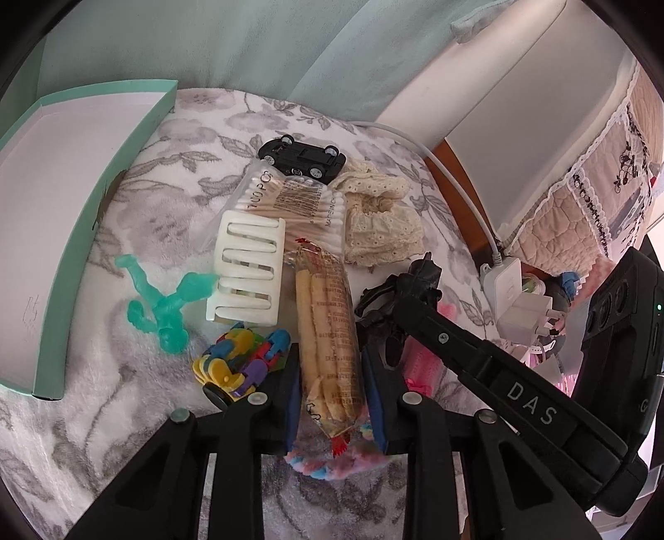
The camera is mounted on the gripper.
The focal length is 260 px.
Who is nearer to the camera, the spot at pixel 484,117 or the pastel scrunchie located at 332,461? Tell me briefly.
Should be the pastel scrunchie located at 332,461.
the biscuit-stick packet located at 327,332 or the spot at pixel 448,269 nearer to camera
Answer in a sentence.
The biscuit-stick packet located at 327,332 is closer.
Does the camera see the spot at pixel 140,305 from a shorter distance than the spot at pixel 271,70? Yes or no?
Yes
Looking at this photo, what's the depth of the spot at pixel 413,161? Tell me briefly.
About 0.340 metres.
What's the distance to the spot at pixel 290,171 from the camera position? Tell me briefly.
Roughly 0.193 metres.
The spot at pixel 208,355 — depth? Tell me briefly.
0.099 metres from the camera.
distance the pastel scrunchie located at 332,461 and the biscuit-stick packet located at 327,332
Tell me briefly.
Somewhere around 0.077 metres.
